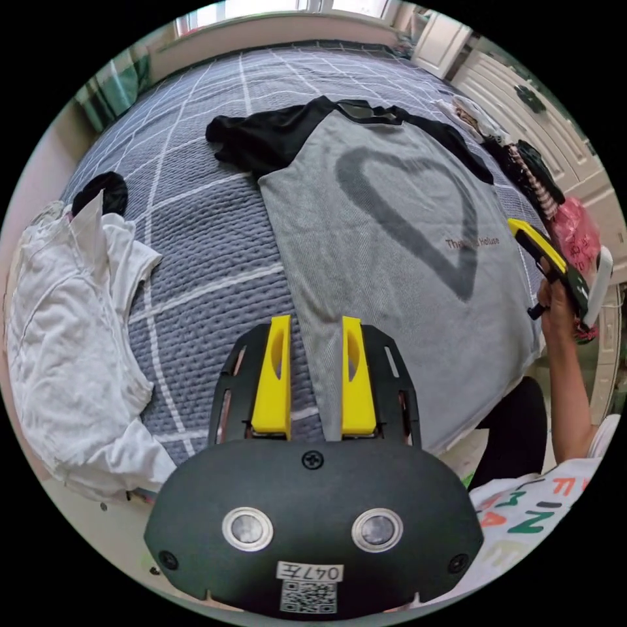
The actual distance between the spot at (234, 305) and the spot at (254, 264) is close to 61 mm.
The distance from the camera to the spot at (337, 286) is 237 mm.
The camera is separated from the spot at (255, 170) by 228 mm.
